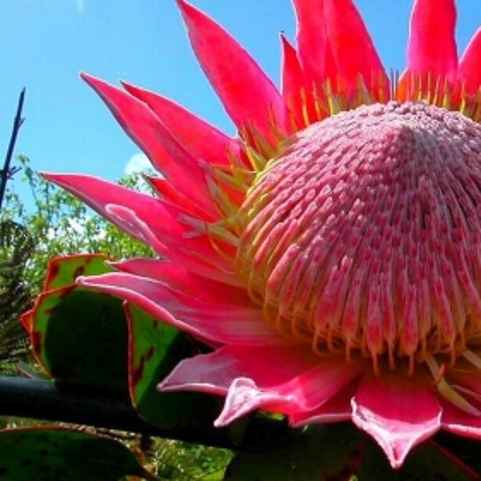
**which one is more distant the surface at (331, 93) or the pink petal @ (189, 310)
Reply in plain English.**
The surface at (331, 93), by depth.

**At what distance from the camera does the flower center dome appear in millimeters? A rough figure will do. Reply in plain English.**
The camera is 401 mm from the flower center dome.

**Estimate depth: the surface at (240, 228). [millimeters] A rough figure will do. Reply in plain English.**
It's 426 mm away.

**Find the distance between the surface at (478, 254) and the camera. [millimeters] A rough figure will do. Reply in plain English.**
It's 407 mm away.

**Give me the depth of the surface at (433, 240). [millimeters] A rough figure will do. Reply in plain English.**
407 mm from the camera.

